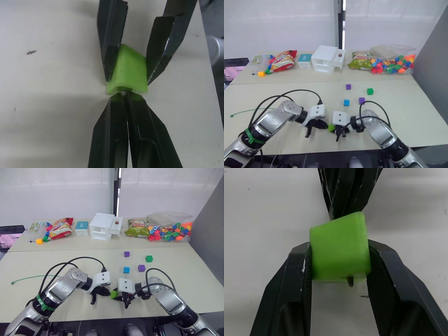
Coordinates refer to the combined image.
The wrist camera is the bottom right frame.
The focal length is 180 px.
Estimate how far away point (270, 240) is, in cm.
10.5
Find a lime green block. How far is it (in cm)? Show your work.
Position in the image: (339, 246)
Edges: (312, 250), (368, 244)
Span in the image = √((368 − 312)² + (250 − 244)²) = 56 px
Physical span ≈ 2.6 cm
Distance from the camera = focal length × physical span / span in the image = 180 × 2.6 / 56 = 8.4 cm
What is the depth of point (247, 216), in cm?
11.1
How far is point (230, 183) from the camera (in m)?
0.122
